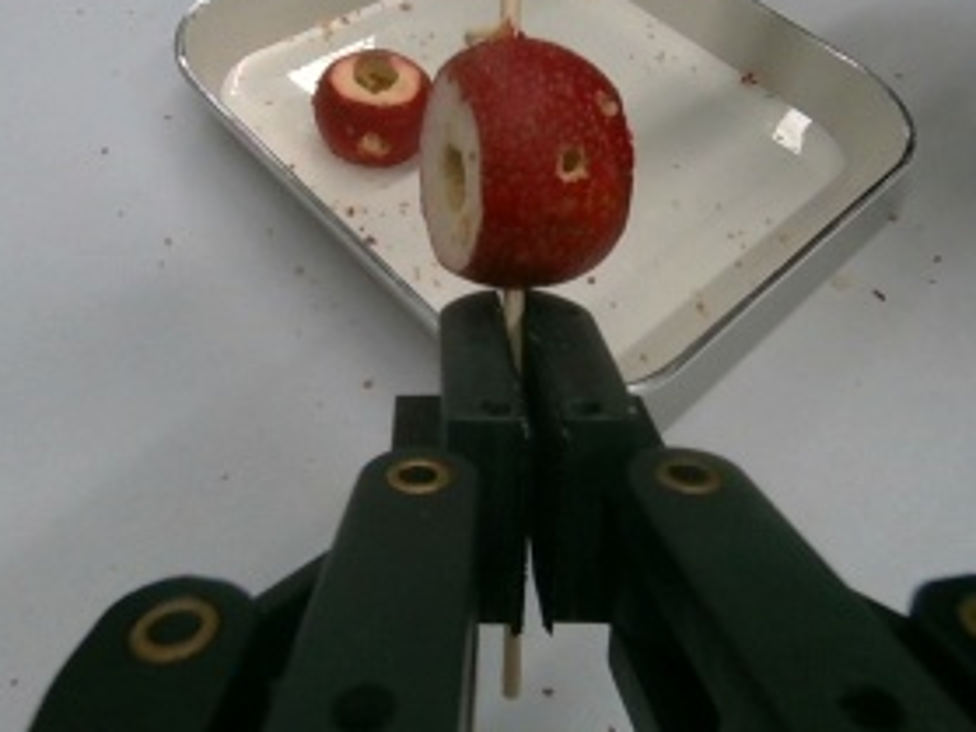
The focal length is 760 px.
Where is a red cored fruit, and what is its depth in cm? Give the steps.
Pixel: (372, 92)
Edges: (358, 163), (379, 50)
Size in pixels = √((379 - 358)² + (163 - 50)²) = 115 px
Physical size ≈ 2.9 cm
Depth = focal length × physical size / size in pixels = 760 × 2.9 / 115 = 19.2 cm
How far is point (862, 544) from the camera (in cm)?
14.6
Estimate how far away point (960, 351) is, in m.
0.176
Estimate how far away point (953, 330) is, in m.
0.179
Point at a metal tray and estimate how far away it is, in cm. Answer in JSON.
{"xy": [771, 131], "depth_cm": 21.2}
